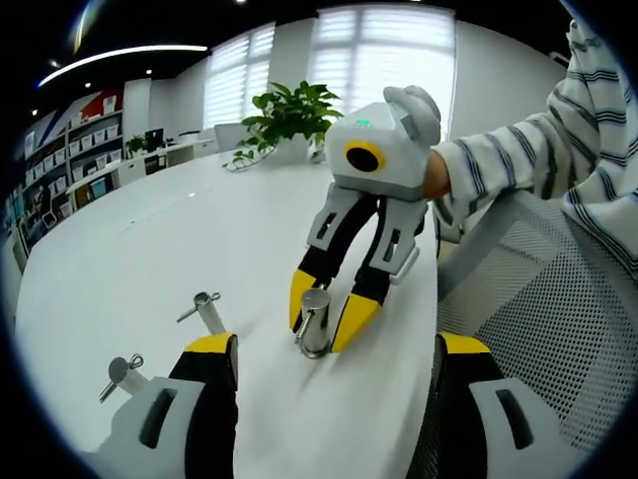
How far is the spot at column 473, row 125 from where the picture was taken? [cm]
The camera is 156.4 centimetres from the spot at column 473, row 125.
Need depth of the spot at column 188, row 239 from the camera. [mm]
About 307 millimetres.
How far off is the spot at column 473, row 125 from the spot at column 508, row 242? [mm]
That's roughly 2282 millimetres.
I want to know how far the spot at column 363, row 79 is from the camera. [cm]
It's roughly 190.7 centimetres from the lens.
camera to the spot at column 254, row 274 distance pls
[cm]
25.0 centimetres.
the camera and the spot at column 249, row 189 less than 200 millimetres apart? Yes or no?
no
